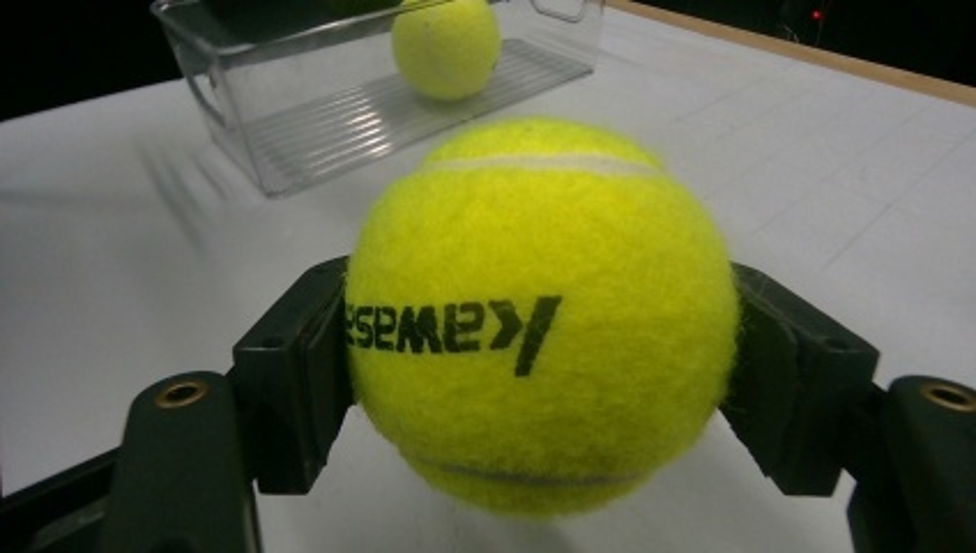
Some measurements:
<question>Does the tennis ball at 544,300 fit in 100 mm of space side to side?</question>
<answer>yes</answer>
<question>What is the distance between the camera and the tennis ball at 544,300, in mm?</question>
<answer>54</answer>
